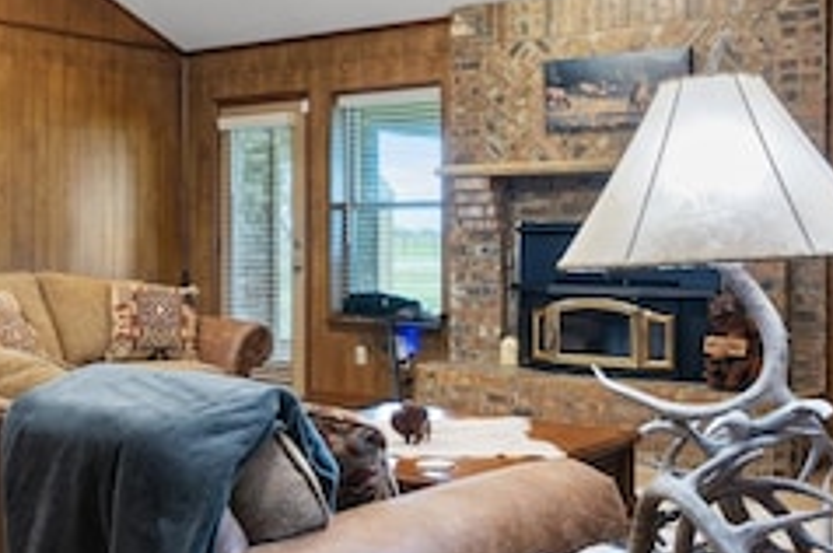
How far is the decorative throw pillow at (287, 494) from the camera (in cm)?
182.1
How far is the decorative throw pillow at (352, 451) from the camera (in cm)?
211.9
